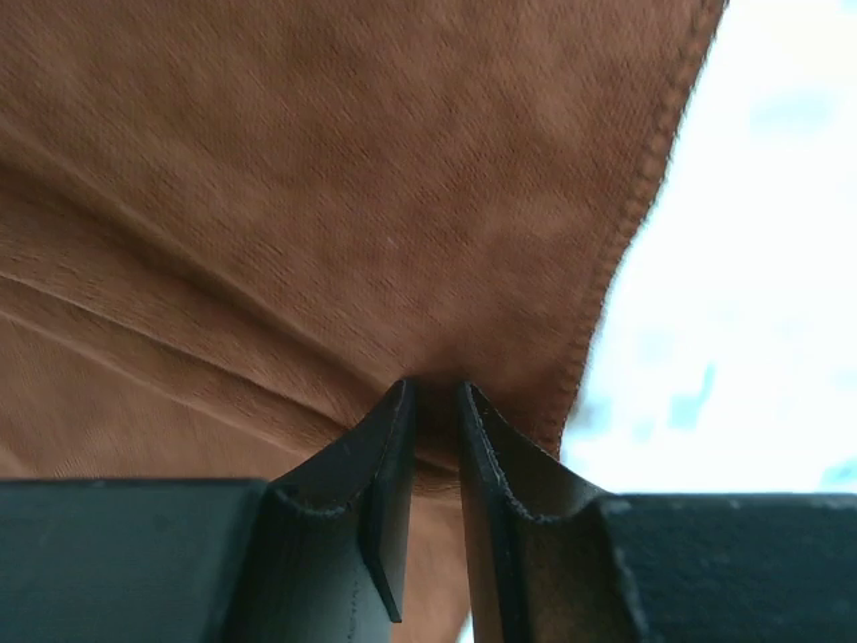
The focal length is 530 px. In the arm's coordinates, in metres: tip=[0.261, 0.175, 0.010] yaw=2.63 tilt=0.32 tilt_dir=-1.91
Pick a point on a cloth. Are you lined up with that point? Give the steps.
Cloth: pixel (277, 208)
Going straight down, the gripper lands at: (434, 392)
Error right in the picture ≈ -0.036 m
Error up in the picture ≈ 0.053 m
Picture right, in the arm's axes = (cos(yaw), sin(yaw)) = (cos(2.63), sin(2.63)) = (-0.872, 0.490)
Picture up, in the arm's axes = (-sin(yaw), cos(yaw)) = (-0.490, -0.872)
Move = error right · picture right + error up · picture up = -0.036 · (-0.872, 0.490) + 0.053 · (-0.490, -0.872) = (0.005, -0.064) m
New position = tip + move = (0.261, 0.175) + (0.005, -0.064) = (0.266, 0.111) m
Length of the move = √(0.005² + (-0.064)²) = 0.064 m
Lined up (within 0.02 m)? 0.064 ≥ 0.02, so no
